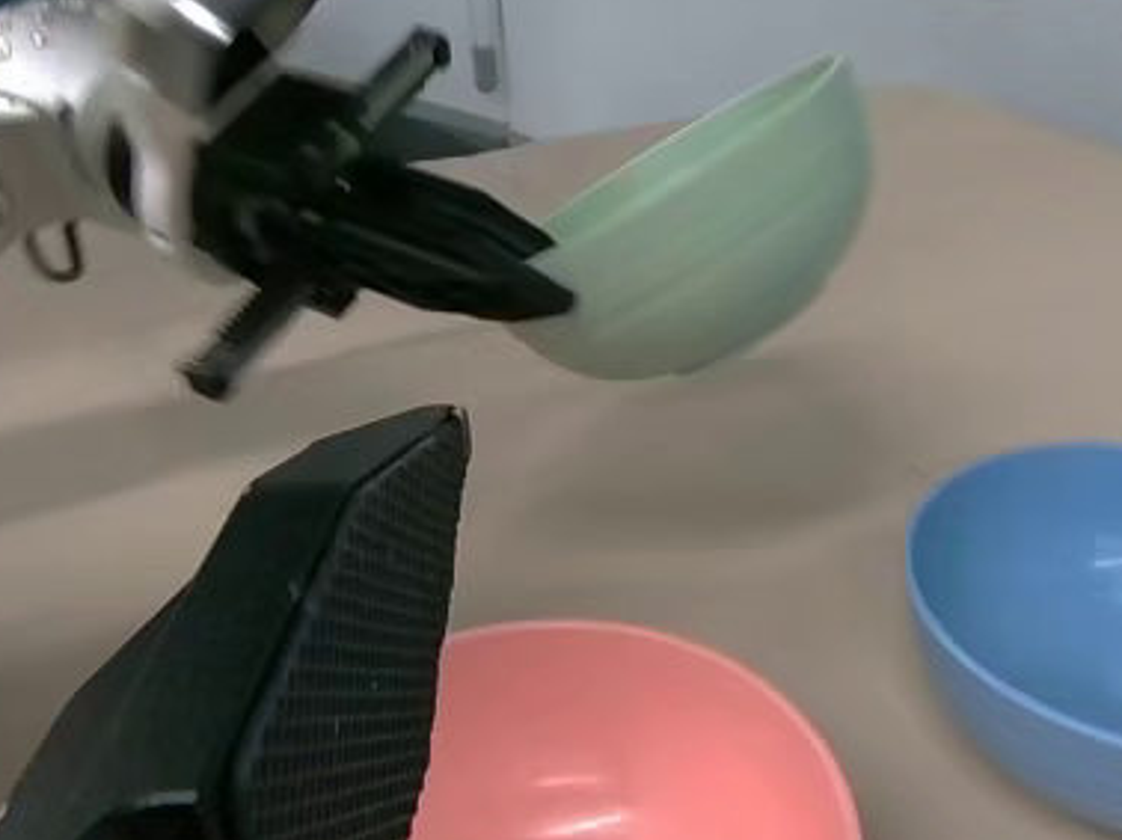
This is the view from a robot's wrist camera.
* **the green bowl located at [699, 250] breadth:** 7 cm.
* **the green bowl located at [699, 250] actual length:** 12 cm.
